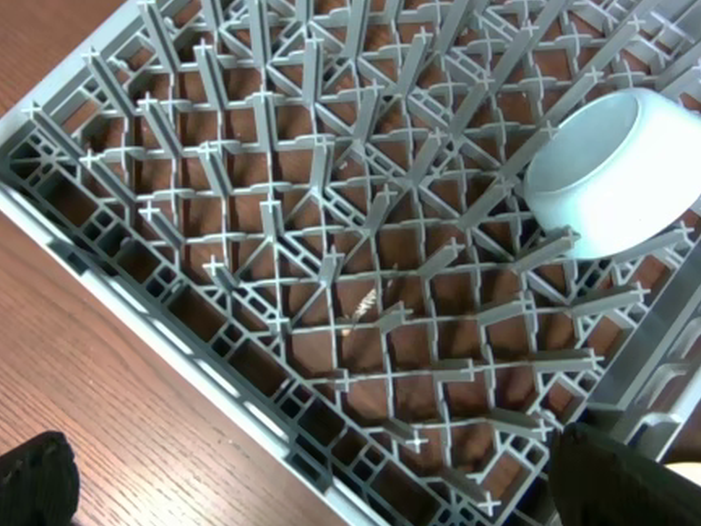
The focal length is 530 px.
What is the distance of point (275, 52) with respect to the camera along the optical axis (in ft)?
1.442

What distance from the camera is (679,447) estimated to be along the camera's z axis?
1.334 ft

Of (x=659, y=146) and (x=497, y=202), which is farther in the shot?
(x=497, y=202)

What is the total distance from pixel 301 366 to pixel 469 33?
1.014 ft

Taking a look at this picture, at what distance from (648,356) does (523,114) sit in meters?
0.208

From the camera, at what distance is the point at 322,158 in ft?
1.295

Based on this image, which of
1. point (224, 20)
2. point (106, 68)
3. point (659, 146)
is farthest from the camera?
point (224, 20)

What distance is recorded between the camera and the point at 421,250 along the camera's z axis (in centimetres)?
41.1

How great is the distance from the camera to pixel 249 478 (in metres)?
0.376

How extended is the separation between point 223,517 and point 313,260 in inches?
7.78

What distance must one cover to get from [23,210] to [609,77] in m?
0.459

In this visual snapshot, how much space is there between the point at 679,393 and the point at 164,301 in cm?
34.2

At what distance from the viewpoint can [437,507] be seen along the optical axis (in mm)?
371

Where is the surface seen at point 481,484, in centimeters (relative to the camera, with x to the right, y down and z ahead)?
(9.2, 15.7, 37.9)

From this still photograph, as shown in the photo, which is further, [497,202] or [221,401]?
[497,202]

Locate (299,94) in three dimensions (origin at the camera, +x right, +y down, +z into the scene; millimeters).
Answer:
(-43, -138, 432)

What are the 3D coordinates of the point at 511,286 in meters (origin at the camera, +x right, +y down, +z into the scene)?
(0.122, 0.018, 0.415)

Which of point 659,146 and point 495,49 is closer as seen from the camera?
point 659,146

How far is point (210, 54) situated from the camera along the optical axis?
382 mm

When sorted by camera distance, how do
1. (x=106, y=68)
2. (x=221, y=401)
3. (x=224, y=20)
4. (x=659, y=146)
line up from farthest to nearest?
1. (x=224, y=20)
2. (x=106, y=68)
3. (x=659, y=146)
4. (x=221, y=401)

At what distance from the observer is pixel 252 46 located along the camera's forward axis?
42.6 centimetres

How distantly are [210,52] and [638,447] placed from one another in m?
0.385

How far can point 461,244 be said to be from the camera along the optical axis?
418 mm
